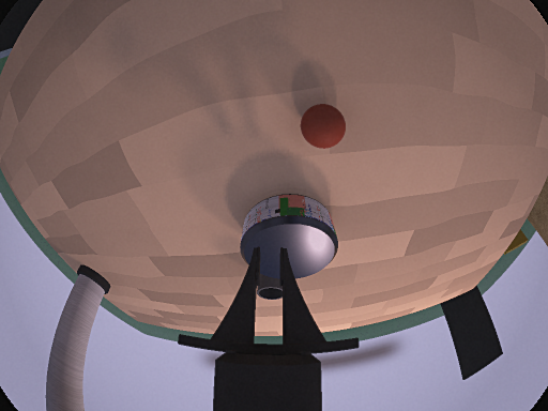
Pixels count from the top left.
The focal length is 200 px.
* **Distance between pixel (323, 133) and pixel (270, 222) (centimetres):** 7
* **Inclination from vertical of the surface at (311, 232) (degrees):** 88
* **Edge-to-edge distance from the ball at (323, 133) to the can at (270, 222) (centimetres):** 5
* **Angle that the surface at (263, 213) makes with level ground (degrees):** 90
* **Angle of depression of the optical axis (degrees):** 51
